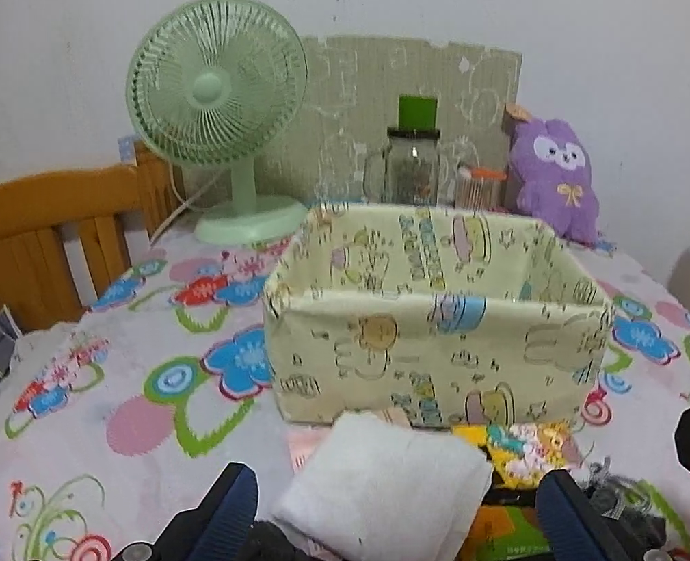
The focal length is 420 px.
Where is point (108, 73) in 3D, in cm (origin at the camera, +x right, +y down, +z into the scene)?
(-42.6, -38.7, 60.2)

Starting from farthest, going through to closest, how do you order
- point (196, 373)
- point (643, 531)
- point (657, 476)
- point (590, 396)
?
point (196, 373) → point (590, 396) → point (657, 476) → point (643, 531)

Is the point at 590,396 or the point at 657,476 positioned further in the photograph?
the point at 590,396

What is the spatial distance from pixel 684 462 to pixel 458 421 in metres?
0.18

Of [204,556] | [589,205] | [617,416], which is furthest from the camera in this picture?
[589,205]

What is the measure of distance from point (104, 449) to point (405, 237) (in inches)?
11.22

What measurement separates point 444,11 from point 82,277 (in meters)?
0.83

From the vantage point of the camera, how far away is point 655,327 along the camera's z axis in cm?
35.9

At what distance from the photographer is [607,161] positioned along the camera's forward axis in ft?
2.15

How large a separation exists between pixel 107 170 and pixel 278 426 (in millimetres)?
624

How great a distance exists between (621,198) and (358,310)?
728 mm

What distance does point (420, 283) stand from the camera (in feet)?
1.19

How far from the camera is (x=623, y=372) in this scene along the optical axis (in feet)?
0.97

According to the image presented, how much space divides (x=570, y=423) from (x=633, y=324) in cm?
20.8

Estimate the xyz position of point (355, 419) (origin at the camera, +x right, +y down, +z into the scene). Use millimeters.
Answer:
(5, 71, 207)

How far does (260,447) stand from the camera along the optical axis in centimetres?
24.6

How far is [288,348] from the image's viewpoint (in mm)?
225

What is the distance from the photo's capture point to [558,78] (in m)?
0.60

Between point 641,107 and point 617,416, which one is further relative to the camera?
point 641,107

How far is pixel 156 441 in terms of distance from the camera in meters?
0.25

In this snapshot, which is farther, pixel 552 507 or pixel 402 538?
pixel 402 538

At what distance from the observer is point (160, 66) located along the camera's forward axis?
0.41 m

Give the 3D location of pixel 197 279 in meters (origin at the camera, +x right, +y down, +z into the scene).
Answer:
(-0.170, -0.006, 0.465)
